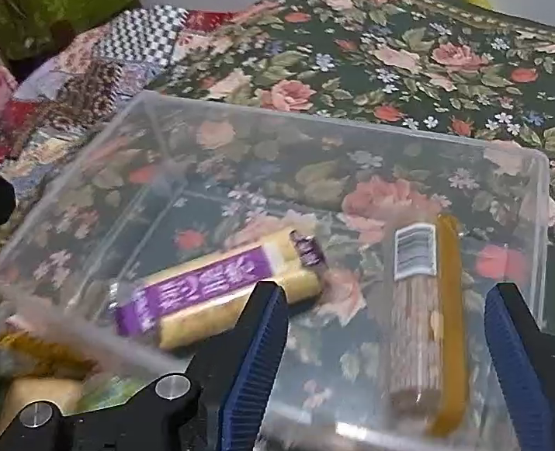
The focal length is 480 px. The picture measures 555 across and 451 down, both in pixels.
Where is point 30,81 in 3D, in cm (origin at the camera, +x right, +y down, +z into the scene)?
(-63.2, -32.9, 104.7)

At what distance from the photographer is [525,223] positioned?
0.203m

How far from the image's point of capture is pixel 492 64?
46.7 cm

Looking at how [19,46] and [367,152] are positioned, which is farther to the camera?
[19,46]

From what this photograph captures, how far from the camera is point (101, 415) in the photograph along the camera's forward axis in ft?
0.268

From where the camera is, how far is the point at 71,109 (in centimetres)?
94.0

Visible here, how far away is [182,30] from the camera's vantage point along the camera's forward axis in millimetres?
917

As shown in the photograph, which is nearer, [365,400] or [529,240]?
[529,240]

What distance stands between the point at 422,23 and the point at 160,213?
0.393m

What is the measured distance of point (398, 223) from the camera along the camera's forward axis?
29.3 centimetres

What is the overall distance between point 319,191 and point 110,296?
15.2cm

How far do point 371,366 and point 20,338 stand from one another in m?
0.181

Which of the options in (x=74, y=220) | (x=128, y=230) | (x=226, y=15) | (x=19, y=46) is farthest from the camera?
(x=19, y=46)

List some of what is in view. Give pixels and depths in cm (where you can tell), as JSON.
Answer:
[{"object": "purple label", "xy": [211, 294], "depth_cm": 25.4}, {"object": "floral bedspread", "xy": [474, 69], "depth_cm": 46.3}, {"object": "clear plastic bin", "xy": [520, 161]}]

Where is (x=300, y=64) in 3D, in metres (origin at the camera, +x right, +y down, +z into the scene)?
(0.019, -0.153, 0.440)

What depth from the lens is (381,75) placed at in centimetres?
42.1

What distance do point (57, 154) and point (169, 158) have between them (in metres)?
0.549

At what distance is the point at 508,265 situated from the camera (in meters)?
0.248
